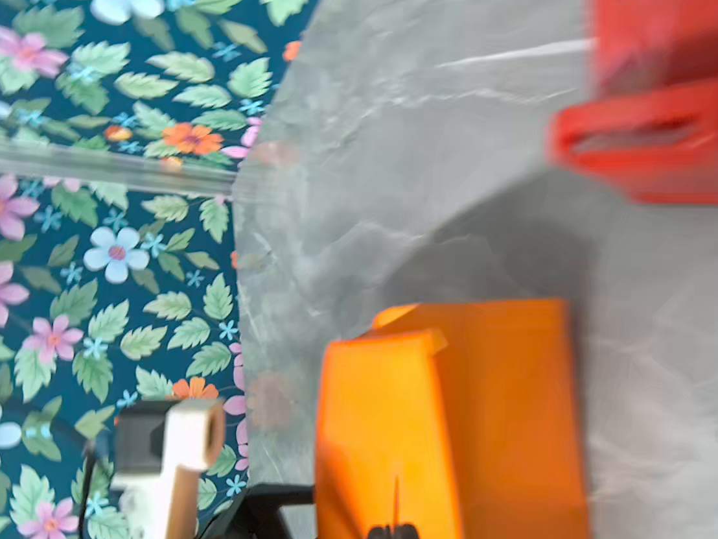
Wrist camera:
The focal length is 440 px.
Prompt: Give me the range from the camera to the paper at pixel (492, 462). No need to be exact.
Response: Roughly 6 in

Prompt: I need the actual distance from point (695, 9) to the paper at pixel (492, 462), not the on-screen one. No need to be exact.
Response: Roughly 5 in

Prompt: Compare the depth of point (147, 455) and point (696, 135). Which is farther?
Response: Point (147, 455)

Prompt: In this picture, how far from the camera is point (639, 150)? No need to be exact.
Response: Roughly 4 in

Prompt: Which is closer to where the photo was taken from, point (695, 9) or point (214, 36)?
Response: Point (695, 9)

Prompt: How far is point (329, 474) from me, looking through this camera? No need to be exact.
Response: Roughly 9 in

